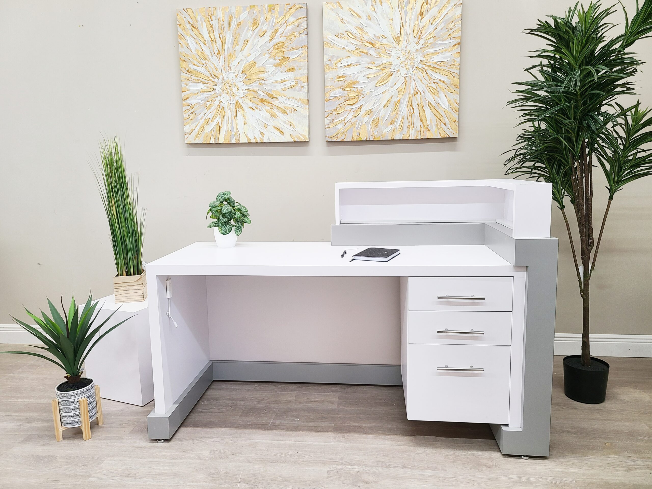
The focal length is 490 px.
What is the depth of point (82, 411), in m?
2.061
